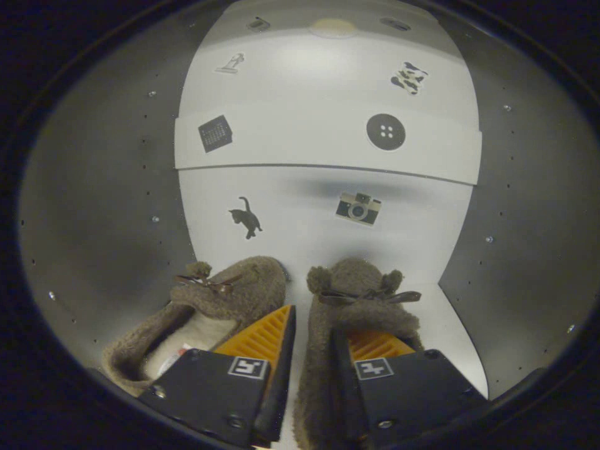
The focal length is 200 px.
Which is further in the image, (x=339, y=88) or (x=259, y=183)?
(x=259, y=183)

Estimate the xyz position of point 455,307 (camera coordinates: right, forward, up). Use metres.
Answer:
(0.180, 0.169, -0.109)

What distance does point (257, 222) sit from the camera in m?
0.23

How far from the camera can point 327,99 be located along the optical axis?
159mm

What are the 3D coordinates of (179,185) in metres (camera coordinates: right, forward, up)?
(-0.160, 0.233, 0.061)

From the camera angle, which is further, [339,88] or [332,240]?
[332,240]

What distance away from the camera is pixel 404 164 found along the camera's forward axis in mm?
173

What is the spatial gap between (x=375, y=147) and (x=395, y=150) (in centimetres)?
2.1

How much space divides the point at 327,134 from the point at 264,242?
0.506ft

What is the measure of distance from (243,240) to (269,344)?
17.1cm

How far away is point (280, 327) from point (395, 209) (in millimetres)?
167

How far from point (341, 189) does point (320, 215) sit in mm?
38

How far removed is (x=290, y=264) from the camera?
0.812ft

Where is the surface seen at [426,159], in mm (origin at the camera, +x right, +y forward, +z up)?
(124, 166, 77)

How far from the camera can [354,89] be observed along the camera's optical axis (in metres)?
0.15

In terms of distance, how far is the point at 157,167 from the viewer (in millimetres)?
189

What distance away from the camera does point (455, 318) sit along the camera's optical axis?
0.17 m

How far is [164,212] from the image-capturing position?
212mm

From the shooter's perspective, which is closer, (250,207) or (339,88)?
(339,88)

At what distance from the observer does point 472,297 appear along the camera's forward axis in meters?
0.14

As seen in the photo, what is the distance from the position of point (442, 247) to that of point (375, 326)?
0.17 meters
